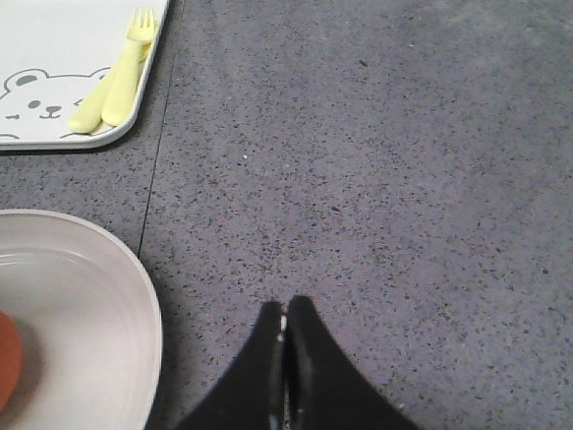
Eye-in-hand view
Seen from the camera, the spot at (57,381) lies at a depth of 244mm.
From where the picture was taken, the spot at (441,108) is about 388mm away.
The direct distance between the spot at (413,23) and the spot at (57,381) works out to 432mm.
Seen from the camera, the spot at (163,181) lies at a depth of 337mm.
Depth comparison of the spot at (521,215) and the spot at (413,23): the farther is the spot at (413,23).
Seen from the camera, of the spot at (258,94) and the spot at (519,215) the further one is the spot at (258,94).
